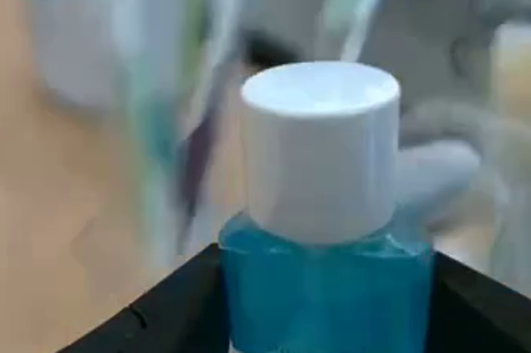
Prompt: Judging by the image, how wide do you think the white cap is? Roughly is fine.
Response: ~0.02 m

